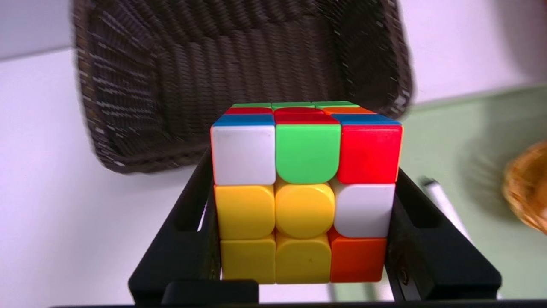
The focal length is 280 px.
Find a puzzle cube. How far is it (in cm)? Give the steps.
Pixel: (305, 192)
Edges: (275, 211), (334, 210)
Apparent size = √((334 - 275)² + (211 - 210)²) = 59 px
True size ≈ 2.0 cm
Depth = focal length × true size / apparent size = 280 × 2.0 / 59 = 9.5 cm
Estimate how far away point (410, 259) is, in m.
0.081
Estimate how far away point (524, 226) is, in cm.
30.7
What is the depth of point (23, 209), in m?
0.356
